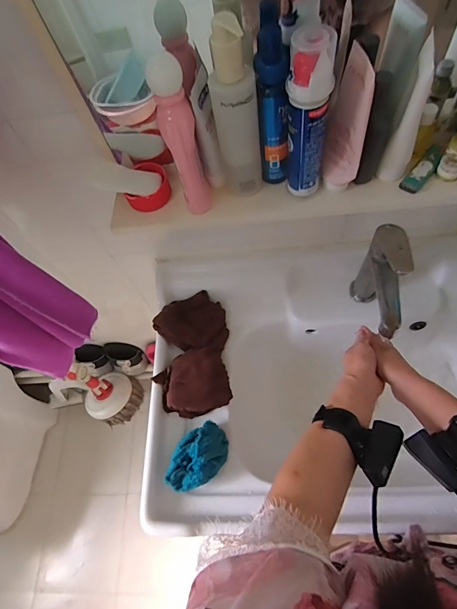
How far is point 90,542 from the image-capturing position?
1.255 metres

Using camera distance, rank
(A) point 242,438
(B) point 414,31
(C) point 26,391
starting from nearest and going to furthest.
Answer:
(B) point 414,31 → (A) point 242,438 → (C) point 26,391

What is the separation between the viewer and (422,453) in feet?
1.364

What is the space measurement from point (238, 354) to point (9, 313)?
400 millimetres

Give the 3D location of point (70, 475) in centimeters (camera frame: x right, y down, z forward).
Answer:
(-59.1, 64.2, 132.6)

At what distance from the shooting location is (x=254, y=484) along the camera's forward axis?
572mm

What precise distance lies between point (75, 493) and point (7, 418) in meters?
0.376

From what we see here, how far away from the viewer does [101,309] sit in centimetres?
120.2

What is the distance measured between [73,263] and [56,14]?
1173 mm

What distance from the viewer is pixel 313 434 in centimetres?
41.6

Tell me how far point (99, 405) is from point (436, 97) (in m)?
1.101

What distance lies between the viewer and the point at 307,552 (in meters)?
0.273

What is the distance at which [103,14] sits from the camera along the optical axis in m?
1.604

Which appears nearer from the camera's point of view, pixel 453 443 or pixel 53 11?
pixel 453 443

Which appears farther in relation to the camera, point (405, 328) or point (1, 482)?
point (1, 482)

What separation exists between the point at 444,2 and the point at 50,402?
7.403 ft

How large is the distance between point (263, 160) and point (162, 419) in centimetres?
44.8

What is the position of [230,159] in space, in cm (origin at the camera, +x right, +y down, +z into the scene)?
(0.2, -17.0, 41.6)

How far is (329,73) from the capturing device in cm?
32.2

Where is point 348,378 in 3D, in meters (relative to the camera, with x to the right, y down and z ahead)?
(0.163, 0.100, 0.481)

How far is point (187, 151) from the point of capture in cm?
36.7

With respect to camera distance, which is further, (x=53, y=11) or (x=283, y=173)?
(x=53, y=11)

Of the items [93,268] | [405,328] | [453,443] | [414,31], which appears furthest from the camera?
[93,268]
